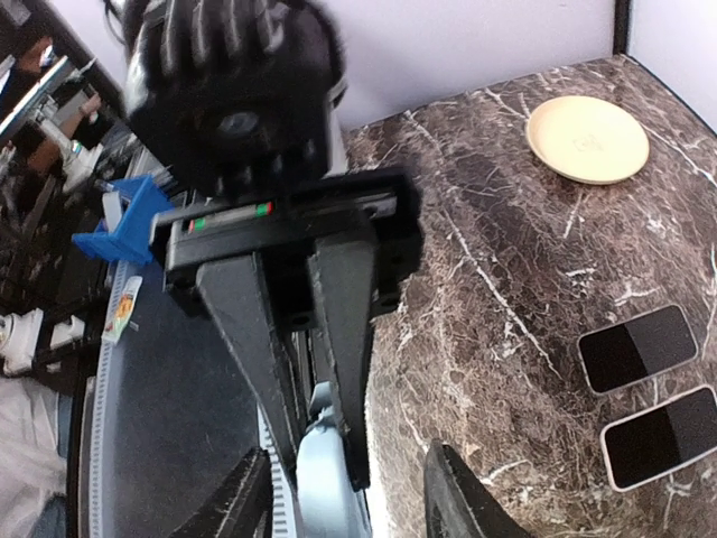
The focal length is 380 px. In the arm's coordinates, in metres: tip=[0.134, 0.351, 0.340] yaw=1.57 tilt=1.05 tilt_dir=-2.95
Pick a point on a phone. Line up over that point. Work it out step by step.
Phone: pixel (623, 353)
Going straight down, the gripper lands at: (349, 465)
Offset right in the image: about 0.211 m
Offset up in the image: about 0.100 m
Image right, in the arm's axes = (cos(yaw), sin(yaw)) = (cos(1.57), sin(1.57)) = (0.001, 1.000)
Image up, in the arm's axes = (-sin(yaw), cos(yaw)) = (-1.000, 0.001)
Move = offset right * image right + offset up * image up = 0.211 * (0.001, 1.000) + 0.100 * (-1.000, 0.001) = (-0.100, 0.211) m
Target = tip + move = (0.134, 0.351) + (-0.100, 0.211) = (0.034, 0.562) m
Length of the move = sqrt((-0.100)^2 + 0.211^2) = 0.233 m
Lined up already (within 0.02 m)? 0.233 >= 0.02, so no
